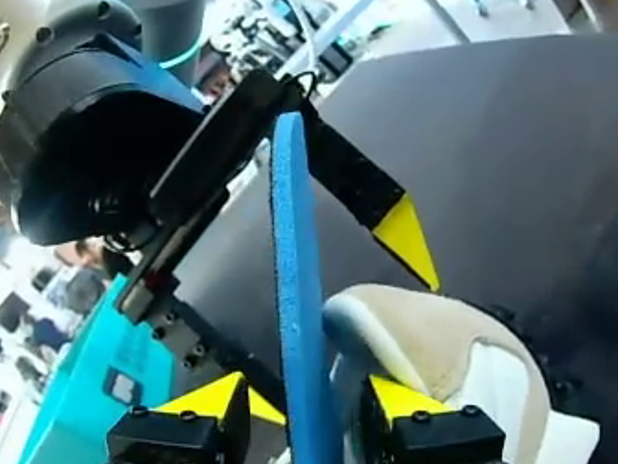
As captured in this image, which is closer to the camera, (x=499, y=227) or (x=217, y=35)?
(x=499, y=227)

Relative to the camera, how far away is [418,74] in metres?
0.542

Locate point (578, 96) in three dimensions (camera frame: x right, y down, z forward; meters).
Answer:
(0.218, -0.108, 0.246)

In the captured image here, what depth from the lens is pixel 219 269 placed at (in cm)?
67.5

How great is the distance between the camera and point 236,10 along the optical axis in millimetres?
2394

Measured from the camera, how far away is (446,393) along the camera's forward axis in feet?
0.336

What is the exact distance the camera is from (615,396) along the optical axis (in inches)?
4.75

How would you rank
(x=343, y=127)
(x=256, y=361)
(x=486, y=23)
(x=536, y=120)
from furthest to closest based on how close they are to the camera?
(x=486, y=23), (x=343, y=127), (x=536, y=120), (x=256, y=361)

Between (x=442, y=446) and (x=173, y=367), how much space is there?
0.563 metres

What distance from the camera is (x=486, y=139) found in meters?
0.317

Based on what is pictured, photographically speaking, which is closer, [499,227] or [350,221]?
[499,227]

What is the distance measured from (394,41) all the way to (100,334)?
3.727 meters

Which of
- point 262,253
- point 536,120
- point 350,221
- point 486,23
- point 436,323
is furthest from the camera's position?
point 486,23

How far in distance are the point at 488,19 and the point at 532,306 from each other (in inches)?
110.71

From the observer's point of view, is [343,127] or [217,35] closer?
[343,127]

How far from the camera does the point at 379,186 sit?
14.3 centimetres

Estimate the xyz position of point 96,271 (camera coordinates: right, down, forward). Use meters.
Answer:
(-1.530, 0.289, 2.505)

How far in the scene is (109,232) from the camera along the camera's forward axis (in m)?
0.147

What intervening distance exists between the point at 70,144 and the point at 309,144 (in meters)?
0.088

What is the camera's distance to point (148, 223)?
0.543 feet

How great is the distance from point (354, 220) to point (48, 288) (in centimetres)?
529.1

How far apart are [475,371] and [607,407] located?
0.088 m

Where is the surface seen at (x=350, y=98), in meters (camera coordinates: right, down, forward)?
(0.083, -0.265, 0.740)
